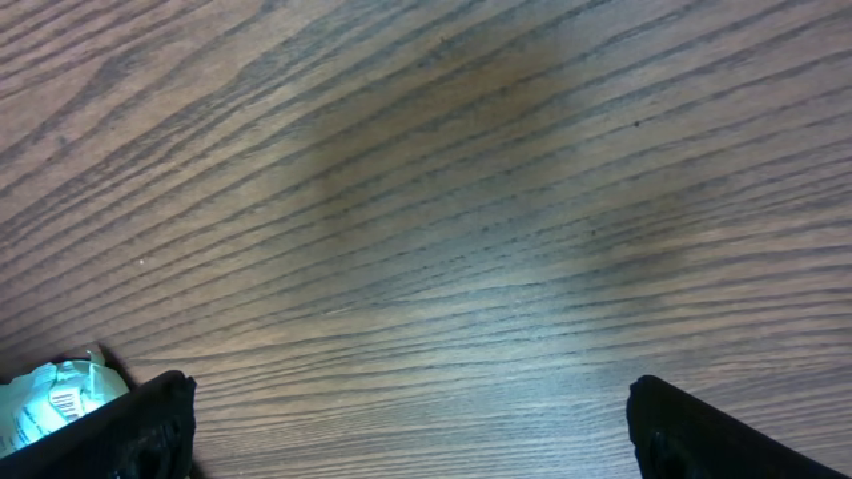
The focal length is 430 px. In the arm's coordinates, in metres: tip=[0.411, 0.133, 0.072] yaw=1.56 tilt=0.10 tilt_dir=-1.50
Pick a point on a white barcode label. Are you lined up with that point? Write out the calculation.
White barcode label: pixel (63, 398)
Going straight down, the gripper lands at: (442, 243)
Error right in the picture ≈ -0.175 m
Error up in the picture ≈ -0.082 m
Picture right, in the arm's axes = (cos(yaw), sin(yaw)) = (cos(1.56), sin(1.56)) = (0.011, 1.000)
Picture up, in the arm's axes = (-sin(yaw), cos(yaw)) = (-1.000, 0.011)
Move = error right · picture right + error up · picture up = -0.175 · (0.011, 1.000) + (-0.082) · (-1.000, 0.011) = (0.080, -0.176) m
Target = tip + move = (0.411, 0.133) + (0.080, -0.176) = (0.491, -0.043) m
Distance to move = √(0.080² + (-0.176)²) = 0.193 m
Lined up (within 0.02 m)? 0.193 ≥ 0.02, so no
